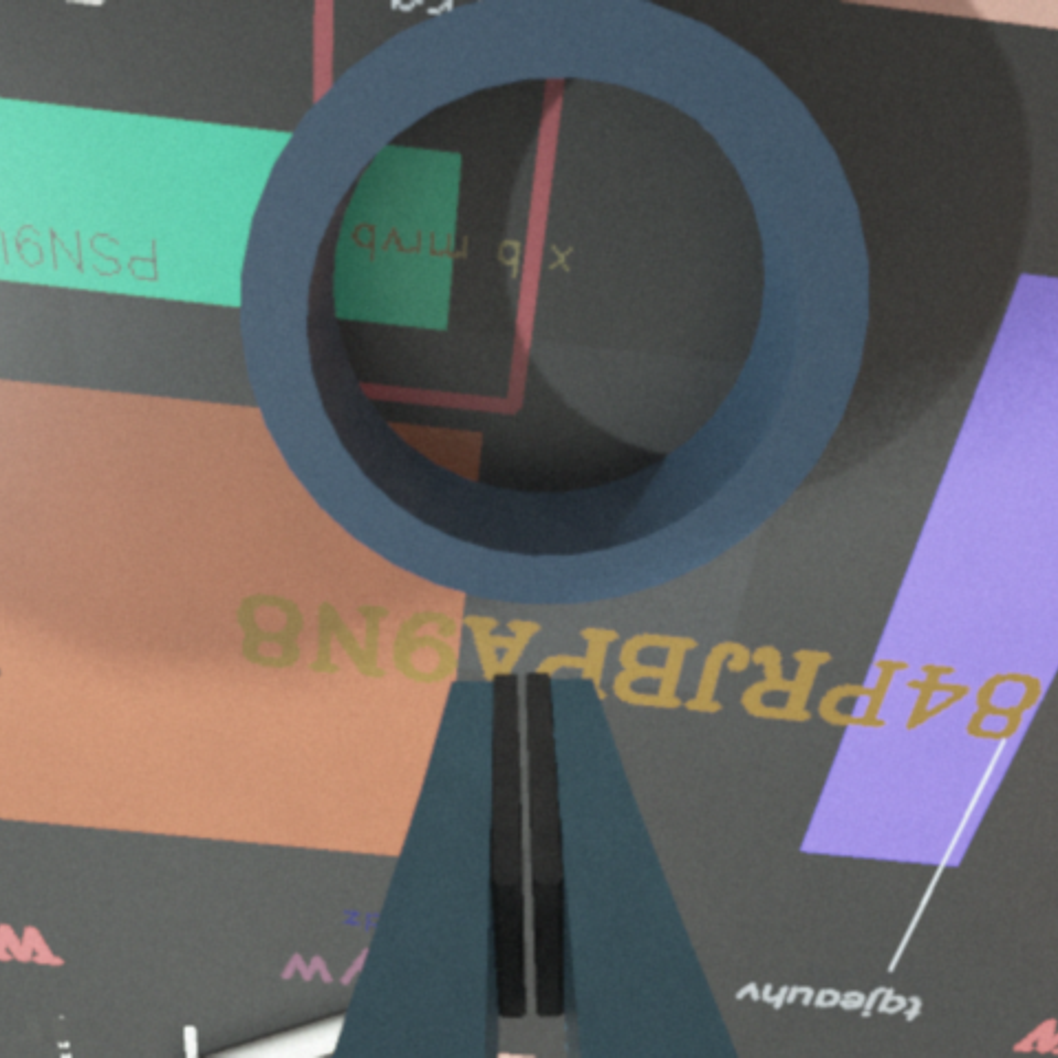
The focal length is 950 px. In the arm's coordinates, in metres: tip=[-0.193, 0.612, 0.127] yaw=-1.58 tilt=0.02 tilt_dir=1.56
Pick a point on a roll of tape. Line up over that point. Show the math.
Roll of tape: at (638, 508)
Where the gripper would land: (524, 368)
Gap right in the image ≈ 0.020 m
Gap up in the image ≈ -0.023 m
Image right, in the arm's axes = (cos(yaw), sin(yaw)) = (cos(-1.58), sin(-1.58)) = (-0.009, -1.000)
Image up, in the arm's axes = (-sin(yaw), cos(yaw)) = (1.000, -0.009)
Move = gap right * image right + gap up * image up = 0.020 * (-0.009, -1.000) + (-0.023) * (1.000, -0.009) = (-0.023, -0.020) m
Target = tip + move = (-0.193, 0.612) + (-0.023, -0.020) = (-0.216, 0.592) m
Distance to move = sqrt((-0.023)^2 + (-0.020)^2) = 0.030 m
Already lined up (within 0.02 m)? 0.030 >= 0.02, so no
